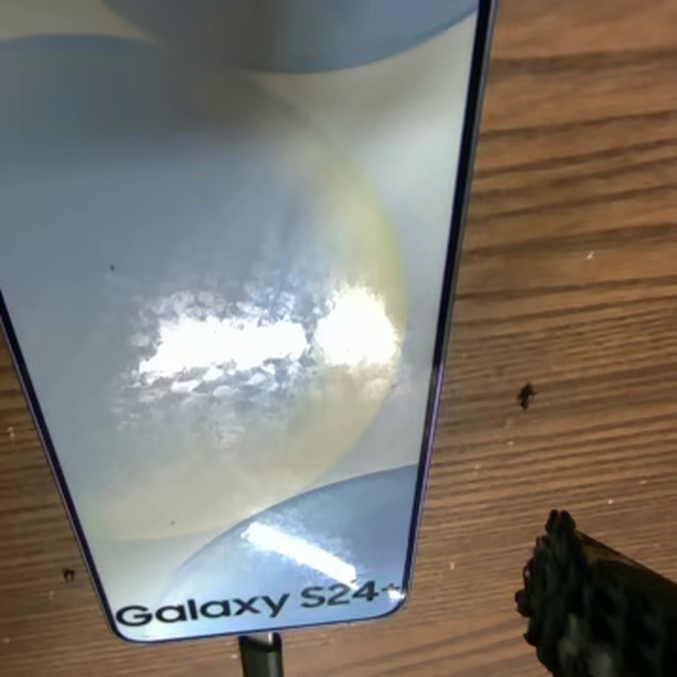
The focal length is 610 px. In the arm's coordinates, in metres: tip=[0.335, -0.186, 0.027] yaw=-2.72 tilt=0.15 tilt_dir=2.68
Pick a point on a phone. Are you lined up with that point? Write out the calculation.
Phone: pixel (205, 149)
Where the gripper would land: (233, 441)
Error right in the image ≈ -0.004 m
Error up in the image ≈ 0.055 m
Image right, in the arm's axes = (cos(yaw), sin(yaw)) = (cos(-2.72), sin(-2.72)) = (-0.912, -0.409)
Image up, in the arm's axes = (-sin(yaw), cos(yaw)) = (0.409, -0.912)
Move = error right * image right + error up * image up = -0.004 * (-0.912, -0.409) + 0.055 * (0.409, -0.912) = (0.026, -0.049) m
Target = tip + move = (0.335, -0.186) + (0.026, -0.049) = (0.361, -0.235) m
Distance to move = sqrt(0.026^2 + (-0.049)^2) = 0.055 m
Lined up (within 0.02 m)? 0.055 >= 0.02, so no
